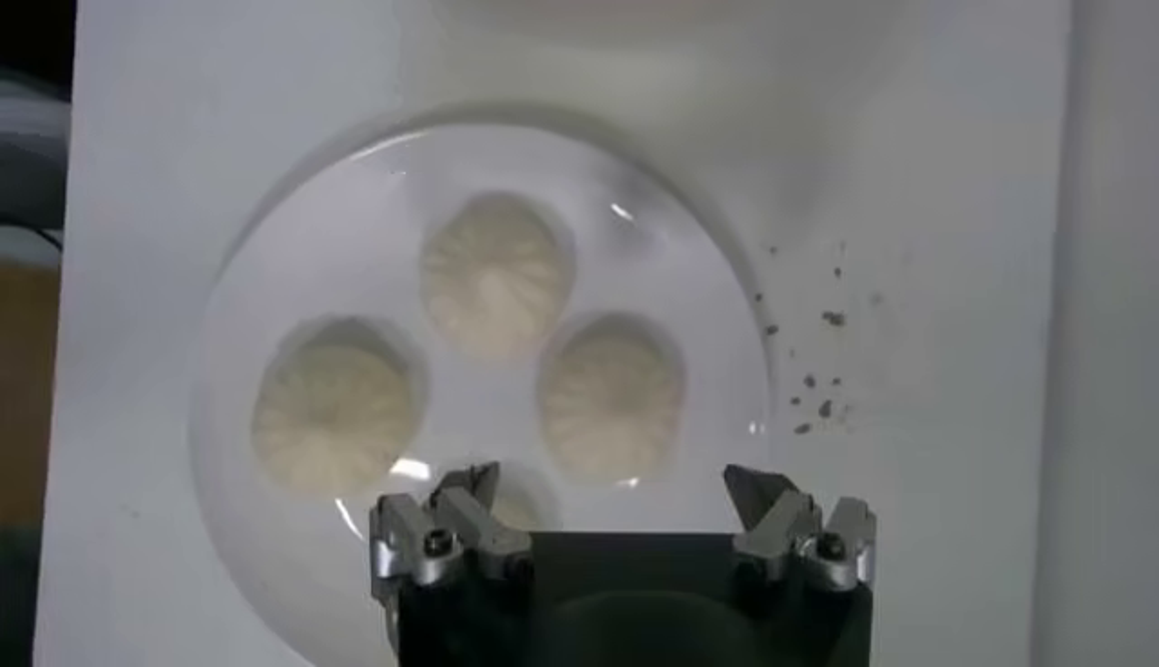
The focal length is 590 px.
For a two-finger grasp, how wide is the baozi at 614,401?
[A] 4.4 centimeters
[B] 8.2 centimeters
B
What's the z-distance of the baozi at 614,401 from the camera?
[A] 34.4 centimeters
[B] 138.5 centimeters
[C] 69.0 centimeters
A
